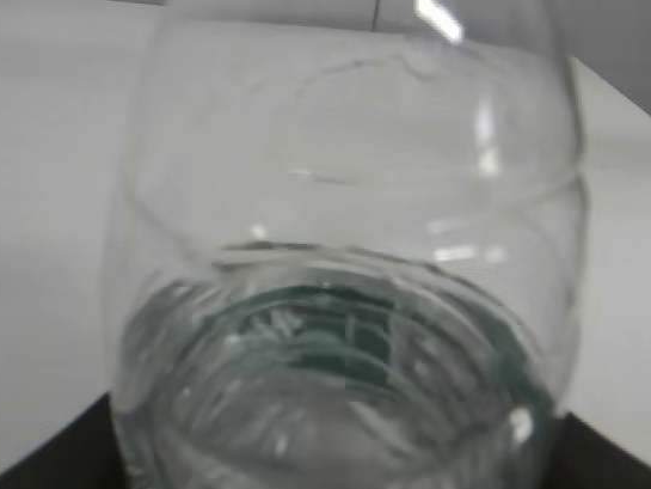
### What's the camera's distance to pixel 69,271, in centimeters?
24.7 centimeters

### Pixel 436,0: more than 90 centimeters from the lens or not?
no

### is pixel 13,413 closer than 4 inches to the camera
no

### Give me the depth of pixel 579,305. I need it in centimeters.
26.1 centimeters

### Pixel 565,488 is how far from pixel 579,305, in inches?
8.0 inches

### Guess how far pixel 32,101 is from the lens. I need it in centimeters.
39.5 centimeters

